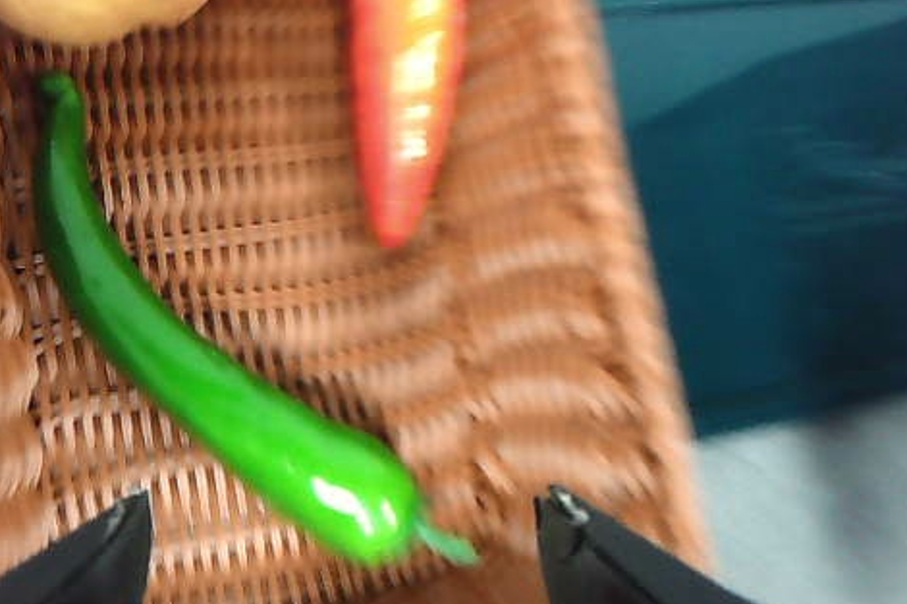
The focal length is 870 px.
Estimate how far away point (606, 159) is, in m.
0.243
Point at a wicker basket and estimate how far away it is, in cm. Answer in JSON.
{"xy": [568, 342], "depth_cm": 24.8}
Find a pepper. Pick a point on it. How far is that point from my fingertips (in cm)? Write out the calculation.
Where the fingertips would meet: at (347, 518), depth ≈ 13.3 cm
Pepper: at (209, 390), depth ≈ 22.7 cm
Forward = object depth - fingertip depth = 22.7 - 13.3 = 9.4 cm
Right of the fingertips ≈ -3.6 cm
Down from the fingertips ≈ -1.4 cm
Distance = √(forward² + right² + down²) = √(9.4² + (-3.6)² + (-1.4)²) = 10.2 cm
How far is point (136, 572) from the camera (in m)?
0.120
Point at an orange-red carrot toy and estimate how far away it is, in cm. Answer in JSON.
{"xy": [404, 20], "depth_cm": 24.9}
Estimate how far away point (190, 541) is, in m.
0.248
